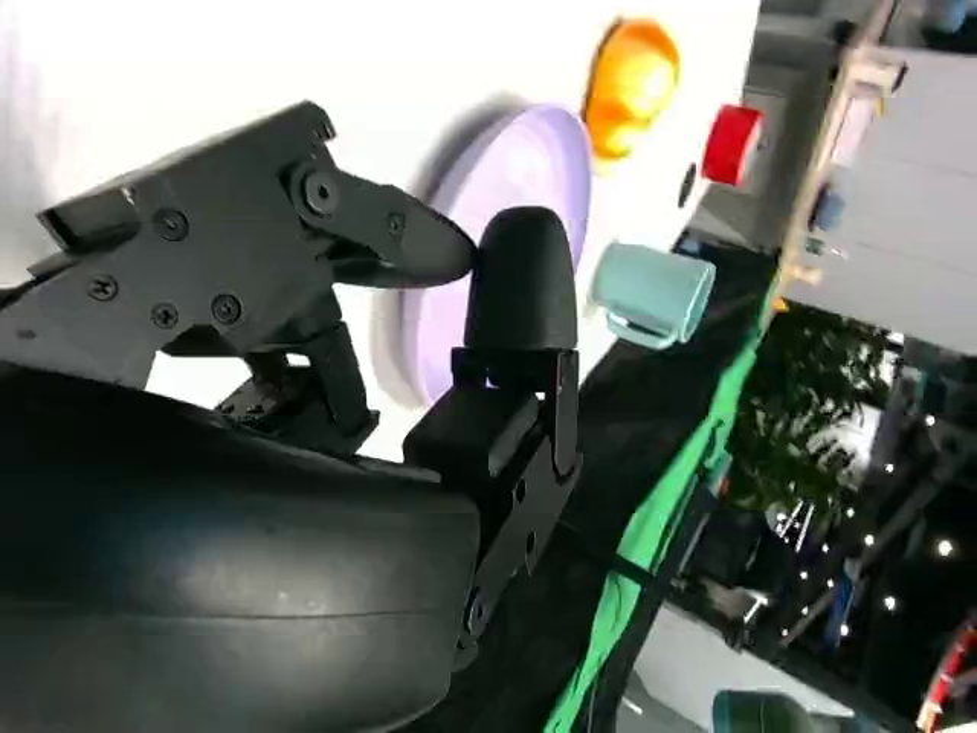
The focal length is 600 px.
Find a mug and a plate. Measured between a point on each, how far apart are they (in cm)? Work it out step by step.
Mug: at (652, 295), depth ≈ 54.7 cm
Plate: at (524, 168), depth ≈ 37.0 cm
Offset in the image plane ≈ 13.9 cm
Depth offset = 54.7 - 37.0 = 17.7 cm
Straight-line distance = sqrt(offset in the image plane^2 + depth offset^2) = sqrt(13.9^2 + 17.7^2) = 22.5 cm
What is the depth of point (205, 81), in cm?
18.5
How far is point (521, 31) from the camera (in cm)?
32.0
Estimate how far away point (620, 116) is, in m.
0.410
